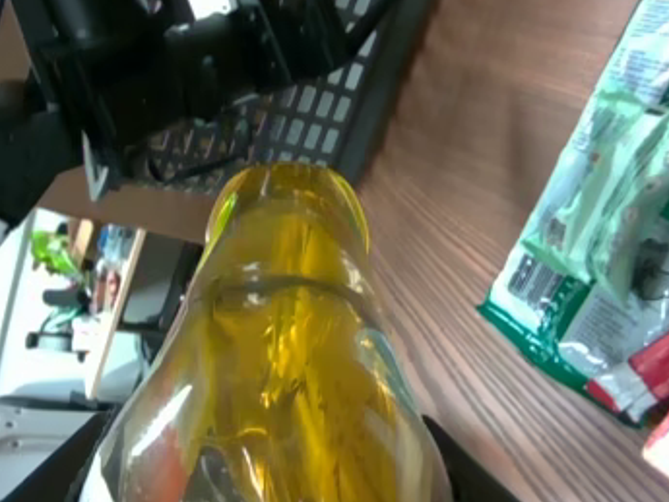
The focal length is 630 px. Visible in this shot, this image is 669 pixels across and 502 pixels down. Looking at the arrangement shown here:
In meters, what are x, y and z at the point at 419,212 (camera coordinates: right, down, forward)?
(0.079, -0.038, 0.606)

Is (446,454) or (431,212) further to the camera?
(431,212)

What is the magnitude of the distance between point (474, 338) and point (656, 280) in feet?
0.55

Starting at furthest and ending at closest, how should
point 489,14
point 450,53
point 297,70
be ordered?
point 450,53 > point 489,14 > point 297,70

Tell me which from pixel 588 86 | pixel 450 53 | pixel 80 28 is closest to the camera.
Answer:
pixel 80 28

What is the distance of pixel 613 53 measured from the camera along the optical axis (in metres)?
0.44

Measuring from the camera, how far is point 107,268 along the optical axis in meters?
2.35

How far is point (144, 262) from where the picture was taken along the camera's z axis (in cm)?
234.9

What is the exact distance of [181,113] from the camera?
0.36m

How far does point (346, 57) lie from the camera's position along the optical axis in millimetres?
369

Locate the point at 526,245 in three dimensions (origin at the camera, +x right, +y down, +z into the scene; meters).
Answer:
(0.131, -0.005, 0.451)

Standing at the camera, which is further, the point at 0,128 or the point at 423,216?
the point at 423,216

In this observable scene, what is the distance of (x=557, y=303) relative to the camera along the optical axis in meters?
0.44

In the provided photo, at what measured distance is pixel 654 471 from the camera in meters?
0.38

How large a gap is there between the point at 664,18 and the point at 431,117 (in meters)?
0.24

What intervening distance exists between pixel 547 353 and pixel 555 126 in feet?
0.55

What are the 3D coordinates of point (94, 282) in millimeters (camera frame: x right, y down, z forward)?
(-983, 127, 2487)

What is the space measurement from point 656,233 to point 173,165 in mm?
290

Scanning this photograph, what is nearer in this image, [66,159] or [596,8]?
[66,159]

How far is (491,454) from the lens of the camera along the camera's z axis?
484mm

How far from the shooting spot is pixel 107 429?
8.3 cm

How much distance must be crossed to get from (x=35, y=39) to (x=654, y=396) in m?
0.39

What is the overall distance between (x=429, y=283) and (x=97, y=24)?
0.37m
